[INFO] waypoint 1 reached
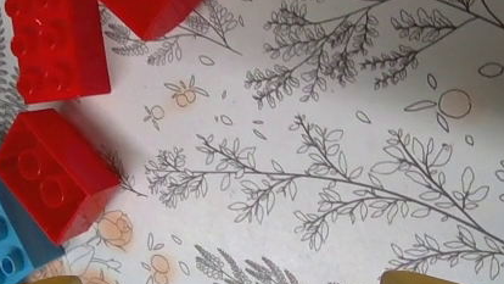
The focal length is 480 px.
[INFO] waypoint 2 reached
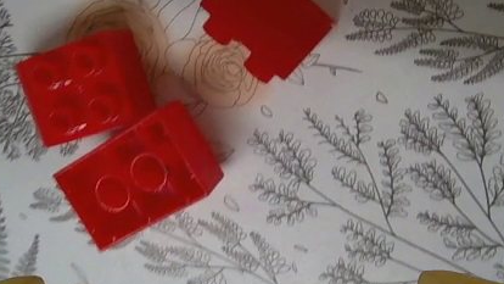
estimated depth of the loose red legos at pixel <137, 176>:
16 cm
